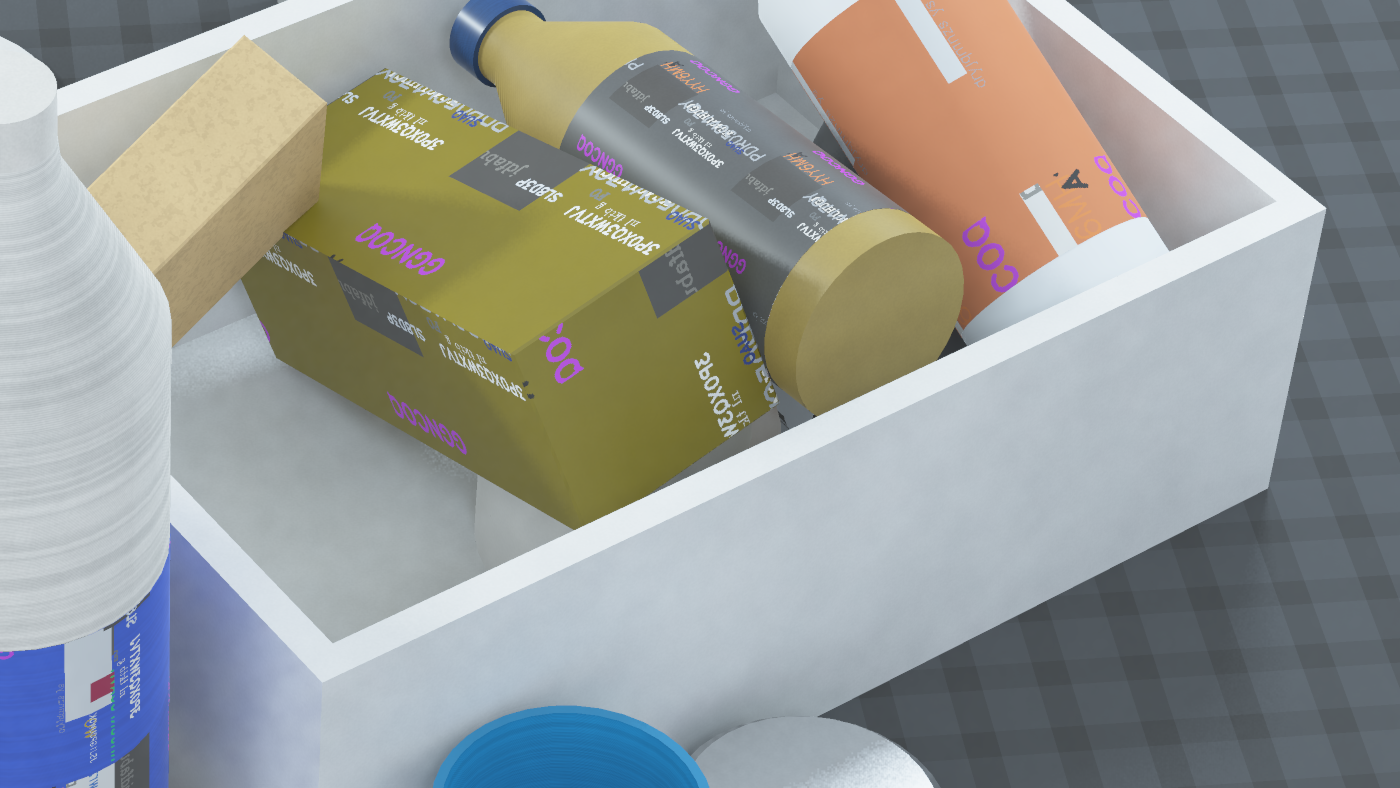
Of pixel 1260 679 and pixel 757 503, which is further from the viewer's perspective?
pixel 1260 679

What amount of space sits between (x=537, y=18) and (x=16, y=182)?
1.248 feet

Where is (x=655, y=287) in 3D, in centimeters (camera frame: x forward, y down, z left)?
(145.7, -3.1, 1.3)

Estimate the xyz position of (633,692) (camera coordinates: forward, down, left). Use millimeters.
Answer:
(1462, 88, 20)

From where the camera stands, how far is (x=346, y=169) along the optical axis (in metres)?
1.562

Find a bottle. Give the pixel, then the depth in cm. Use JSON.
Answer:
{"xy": [744, 170], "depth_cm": 149.9}

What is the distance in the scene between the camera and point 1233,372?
1.572 m

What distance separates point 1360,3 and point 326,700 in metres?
0.624

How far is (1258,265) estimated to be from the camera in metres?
1.544

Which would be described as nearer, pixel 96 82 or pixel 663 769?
pixel 663 769

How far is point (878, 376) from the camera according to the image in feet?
4.925

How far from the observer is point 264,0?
1.783m

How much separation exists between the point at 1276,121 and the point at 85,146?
1.504 ft

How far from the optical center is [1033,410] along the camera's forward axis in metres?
1.511

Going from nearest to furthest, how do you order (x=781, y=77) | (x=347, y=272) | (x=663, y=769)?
(x=663, y=769), (x=347, y=272), (x=781, y=77)

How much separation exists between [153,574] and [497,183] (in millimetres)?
237

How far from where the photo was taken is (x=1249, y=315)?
155.8 cm

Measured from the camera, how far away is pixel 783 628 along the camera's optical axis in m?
1.493
